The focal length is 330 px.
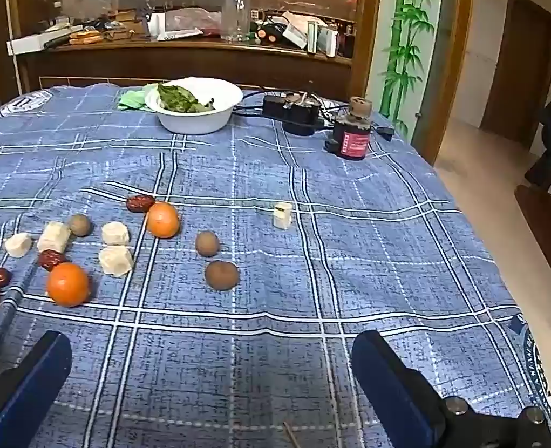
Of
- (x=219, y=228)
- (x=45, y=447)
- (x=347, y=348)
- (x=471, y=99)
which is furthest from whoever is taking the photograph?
(x=471, y=99)

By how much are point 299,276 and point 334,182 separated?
0.16 m

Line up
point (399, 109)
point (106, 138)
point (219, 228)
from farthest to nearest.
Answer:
point (399, 109), point (106, 138), point (219, 228)

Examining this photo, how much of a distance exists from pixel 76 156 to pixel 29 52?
2.608 ft

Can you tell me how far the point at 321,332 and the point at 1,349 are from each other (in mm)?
230

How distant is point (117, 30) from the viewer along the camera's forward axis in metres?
0.80

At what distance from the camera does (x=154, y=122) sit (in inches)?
18.63

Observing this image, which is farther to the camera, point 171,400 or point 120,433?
point 171,400

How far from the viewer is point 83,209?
28.7 centimetres

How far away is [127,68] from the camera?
0.77 metres

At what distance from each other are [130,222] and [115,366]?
14.8 centimetres

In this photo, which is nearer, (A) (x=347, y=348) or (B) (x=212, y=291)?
(A) (x=347, y=348)

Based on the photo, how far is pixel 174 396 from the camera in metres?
0.17

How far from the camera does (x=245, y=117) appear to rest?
0.52 meters

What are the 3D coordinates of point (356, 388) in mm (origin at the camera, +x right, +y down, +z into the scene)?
(56, 104, 192)

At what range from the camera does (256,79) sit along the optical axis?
766mm

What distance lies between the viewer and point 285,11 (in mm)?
803

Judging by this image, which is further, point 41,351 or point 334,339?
point 334,339

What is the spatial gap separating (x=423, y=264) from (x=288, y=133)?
0.956 feet

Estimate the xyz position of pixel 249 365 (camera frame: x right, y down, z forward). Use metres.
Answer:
(-0.014, 0.089, 0.197)

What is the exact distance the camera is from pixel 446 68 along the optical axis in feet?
2.24

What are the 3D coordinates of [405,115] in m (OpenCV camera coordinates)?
(0.392, -0.315, 0.895)

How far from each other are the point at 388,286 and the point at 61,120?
544mm
